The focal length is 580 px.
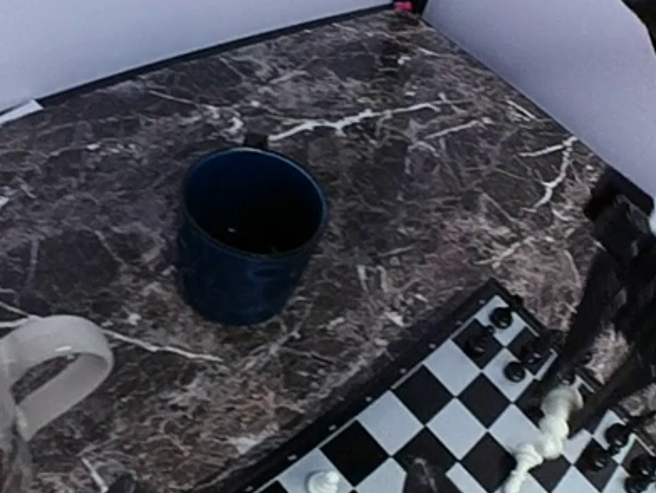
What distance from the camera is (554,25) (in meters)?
0.682

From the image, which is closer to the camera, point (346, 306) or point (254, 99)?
point (346, 306)

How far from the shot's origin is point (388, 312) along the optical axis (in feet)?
1.368

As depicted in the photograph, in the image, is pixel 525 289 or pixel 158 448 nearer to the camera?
pixel 158 448

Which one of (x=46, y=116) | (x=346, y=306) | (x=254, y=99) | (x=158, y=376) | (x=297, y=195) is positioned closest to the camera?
(x=158, y=376)

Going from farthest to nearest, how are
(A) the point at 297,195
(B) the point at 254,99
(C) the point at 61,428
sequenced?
(B) the point at 254,99, (A) the point at 297,195, (C) the point at 61,428

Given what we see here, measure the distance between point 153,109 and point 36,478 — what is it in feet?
1.077

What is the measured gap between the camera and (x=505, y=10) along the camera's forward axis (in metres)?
0.725

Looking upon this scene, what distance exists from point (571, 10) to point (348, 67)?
31.5 centimetres

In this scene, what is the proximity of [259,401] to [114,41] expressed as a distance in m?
0.363

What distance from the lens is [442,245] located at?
0.474 m

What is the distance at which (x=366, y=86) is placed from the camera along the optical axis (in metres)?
0.593

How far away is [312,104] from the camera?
1.797ft

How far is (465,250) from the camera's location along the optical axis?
0.479 meters

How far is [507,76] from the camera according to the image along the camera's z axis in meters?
0.763

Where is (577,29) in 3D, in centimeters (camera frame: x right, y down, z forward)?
(32.8, -27.0, 66.0)

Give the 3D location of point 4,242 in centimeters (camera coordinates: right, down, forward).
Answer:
(-22.6, 0.0, 36.0)

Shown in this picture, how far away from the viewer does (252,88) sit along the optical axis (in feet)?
1.771

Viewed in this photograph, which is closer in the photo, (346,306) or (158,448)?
(158,448)

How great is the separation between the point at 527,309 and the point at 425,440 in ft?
0.495

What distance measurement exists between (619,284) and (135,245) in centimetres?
31.1

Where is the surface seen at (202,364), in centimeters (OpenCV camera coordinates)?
(-7.8, 7.5, 35.2)

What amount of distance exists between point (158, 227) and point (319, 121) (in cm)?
20.1
